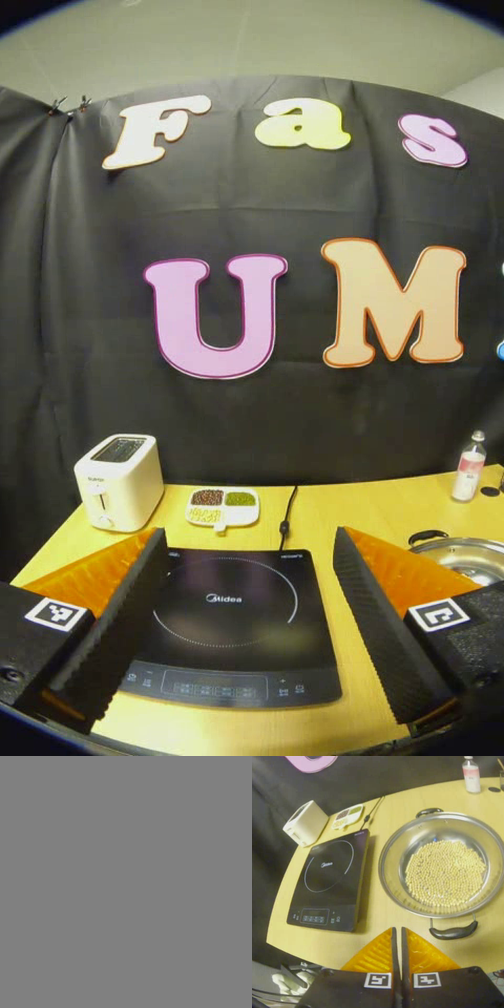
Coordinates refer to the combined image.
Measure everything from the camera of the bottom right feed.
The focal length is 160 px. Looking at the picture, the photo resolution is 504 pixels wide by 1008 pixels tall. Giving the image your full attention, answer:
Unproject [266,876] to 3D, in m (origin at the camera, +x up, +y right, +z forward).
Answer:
(0.017, -0.624, 0.687)

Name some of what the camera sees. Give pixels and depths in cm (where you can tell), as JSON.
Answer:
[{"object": "steel pot", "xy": [443, 862], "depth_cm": 33.3}, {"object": "white toaster", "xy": [305, 822], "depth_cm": 56.9}, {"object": "black induction cooktop", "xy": [331, 883], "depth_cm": 39.9}, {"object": "small divided dish", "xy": [348, 815], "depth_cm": 63.6}, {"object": "stick", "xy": [503, 767]}, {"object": "small bottle", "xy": [471, 773], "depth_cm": 32.5}]

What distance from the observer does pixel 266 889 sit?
679 millimetres

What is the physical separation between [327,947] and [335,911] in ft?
0.426

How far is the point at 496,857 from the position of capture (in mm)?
249

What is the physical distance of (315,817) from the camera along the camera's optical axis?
2.077 feet

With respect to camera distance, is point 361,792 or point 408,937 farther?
point 361,792

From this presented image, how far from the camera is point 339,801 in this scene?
0.638 m

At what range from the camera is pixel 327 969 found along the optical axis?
74 millimetres

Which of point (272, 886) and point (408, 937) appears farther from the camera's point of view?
point (272, 886)

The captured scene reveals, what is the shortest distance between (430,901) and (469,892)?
0.085 m

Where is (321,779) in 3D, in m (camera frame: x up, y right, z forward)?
(0.506, -0.275, 0.507)

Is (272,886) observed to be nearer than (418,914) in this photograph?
No

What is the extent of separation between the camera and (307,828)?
589mm

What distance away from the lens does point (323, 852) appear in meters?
0.490

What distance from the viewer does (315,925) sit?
356 millimetres

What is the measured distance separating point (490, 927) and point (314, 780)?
84.8 cm

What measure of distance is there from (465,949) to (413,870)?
235 mm
